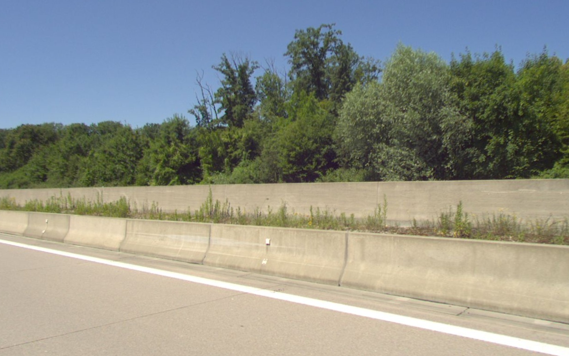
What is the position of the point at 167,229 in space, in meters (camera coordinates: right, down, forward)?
(-2.72, 1.16, 10.79)

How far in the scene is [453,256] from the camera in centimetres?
623

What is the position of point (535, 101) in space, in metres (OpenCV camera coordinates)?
(15.55, -4.59, 28.37)

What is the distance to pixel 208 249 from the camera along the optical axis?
967 centimetres

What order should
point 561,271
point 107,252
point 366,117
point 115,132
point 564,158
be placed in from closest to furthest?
point 561,271 → point 107,252 → point 564,158 → point 366,117 → point 115,132

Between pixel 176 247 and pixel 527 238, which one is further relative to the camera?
pixel 176 247

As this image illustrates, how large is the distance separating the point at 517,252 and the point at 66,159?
8395cm

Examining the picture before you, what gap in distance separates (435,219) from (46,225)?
1288 centimetres

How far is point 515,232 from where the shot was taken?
24.3 feet

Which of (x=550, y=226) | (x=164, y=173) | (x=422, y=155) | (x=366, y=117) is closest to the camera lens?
(x=550, y=226)

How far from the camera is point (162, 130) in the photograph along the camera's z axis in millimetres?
54586

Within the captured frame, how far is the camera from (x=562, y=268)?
530 cm

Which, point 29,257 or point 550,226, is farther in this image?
point 29,257

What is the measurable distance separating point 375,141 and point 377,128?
895mm

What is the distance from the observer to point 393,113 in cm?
2989

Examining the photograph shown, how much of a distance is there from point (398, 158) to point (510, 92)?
7.64 m

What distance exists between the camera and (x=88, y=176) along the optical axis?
218ft

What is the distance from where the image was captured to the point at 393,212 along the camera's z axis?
934 centimetres

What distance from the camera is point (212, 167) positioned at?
47.4 meters

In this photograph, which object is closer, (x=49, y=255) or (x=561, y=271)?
(x=561, y=271)

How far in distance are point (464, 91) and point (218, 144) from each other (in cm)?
2548

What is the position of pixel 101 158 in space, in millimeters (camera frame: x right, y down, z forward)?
(-27125, -2720, 69122)

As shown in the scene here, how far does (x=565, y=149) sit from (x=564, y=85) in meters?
5.84
